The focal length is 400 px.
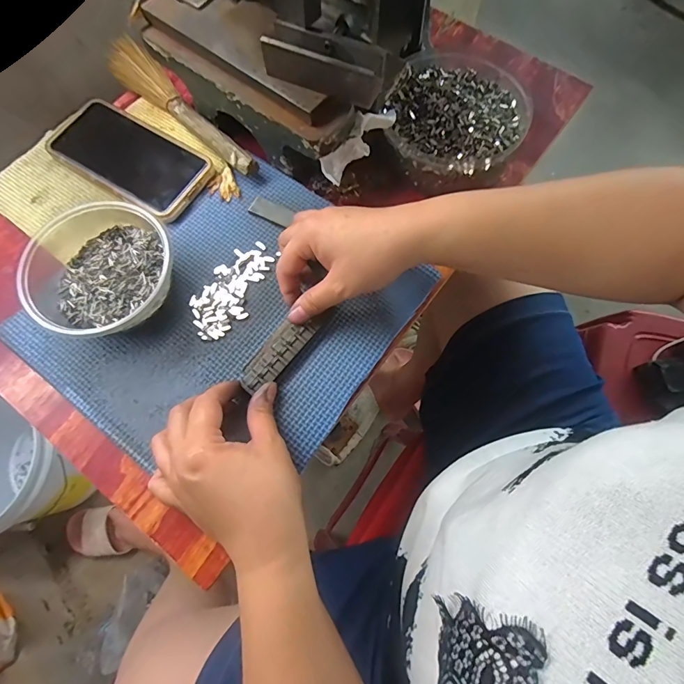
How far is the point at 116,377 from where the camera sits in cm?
32.7

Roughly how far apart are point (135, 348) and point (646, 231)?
386 mm

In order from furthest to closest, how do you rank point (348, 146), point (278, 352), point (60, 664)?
point (60, 664), point (348, 146), point (278, 352)

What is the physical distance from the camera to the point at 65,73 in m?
0.511

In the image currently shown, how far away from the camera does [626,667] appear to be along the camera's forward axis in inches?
5.99

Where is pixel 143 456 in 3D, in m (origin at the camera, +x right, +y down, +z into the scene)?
(-0.152, 0.088, 0.305)

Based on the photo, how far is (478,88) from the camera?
386 mm

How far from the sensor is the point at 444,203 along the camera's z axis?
262 millimetres

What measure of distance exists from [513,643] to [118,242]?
38.3cm

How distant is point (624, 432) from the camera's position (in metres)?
0.211

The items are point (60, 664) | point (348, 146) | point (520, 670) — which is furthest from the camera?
point (60, 664)

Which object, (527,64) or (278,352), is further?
(527,64)

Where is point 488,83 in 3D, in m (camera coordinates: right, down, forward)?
(0.144, -0.254, 0.390)

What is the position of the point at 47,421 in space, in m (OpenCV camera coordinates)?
(-0.239, 0.065, 0.323)

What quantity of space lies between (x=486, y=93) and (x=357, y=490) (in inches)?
33.86

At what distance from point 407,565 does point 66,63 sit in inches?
27.57

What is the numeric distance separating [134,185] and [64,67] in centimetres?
28.7

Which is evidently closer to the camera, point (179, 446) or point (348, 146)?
point (179, 446)

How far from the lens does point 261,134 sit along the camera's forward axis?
35.9 centimetres

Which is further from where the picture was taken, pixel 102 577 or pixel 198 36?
pixel 102 577

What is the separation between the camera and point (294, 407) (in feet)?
1.036

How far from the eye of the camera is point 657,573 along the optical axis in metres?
0.163

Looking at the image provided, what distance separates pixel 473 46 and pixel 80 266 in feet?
1.564
